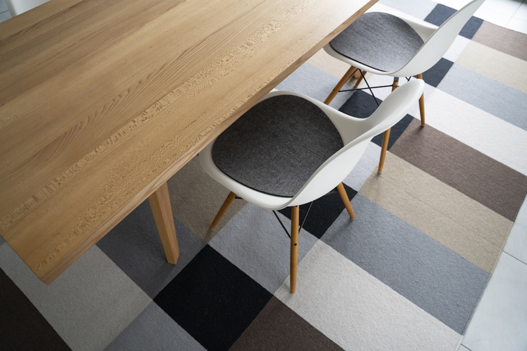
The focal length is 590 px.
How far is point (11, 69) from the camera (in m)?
1.363
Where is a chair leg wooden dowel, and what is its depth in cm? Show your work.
Position in the image: (387, 133)
Endpoints: (379, 172), (396, 77)
Span in the image = √((396 − 379)² + (172 − 77)²) = 97 px
Physical span ≈ 32.5 cm
Depth = focal length × physical span / span in the image = 590 × 32.5 / 97 = 197.7 cm
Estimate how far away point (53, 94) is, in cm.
132.6
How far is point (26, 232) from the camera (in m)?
1.143
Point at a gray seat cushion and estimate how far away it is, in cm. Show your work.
Position in the image: (276, 144)
Endpoints: (216, 164), (333, 127)
Span in the image = √((333 − 216)² + (164 − 127)²) = 123 px
Physical span ≈ 33.3 cm
Depth = focal length × physical span / span in the image = 590 × 33.3 / 123 = 159.7 cm
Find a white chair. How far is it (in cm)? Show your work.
Position in the image: (295, 152)
Endpoints: (221, 183), (422, 92)
Span in the image = √((422 − 221)² + (183 − 92)²) = 221 px
Physical span ≈ 58.6 cm
Depth = focal length × physical span / span in the image = 590 × 58.6 / 221 = 156.4 cm
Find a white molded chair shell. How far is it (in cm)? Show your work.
Position in the image: (338, 160)
Endpoints: (237, 194), (422, 92)
Span in the image = √((422 − 237)² + (194 − 92)²) = 211 px
Physical span ≈ 50.7 cm
Depth = focal length × physical span / span in the image = 590 × 50.7 / 211 = 141.8 cm
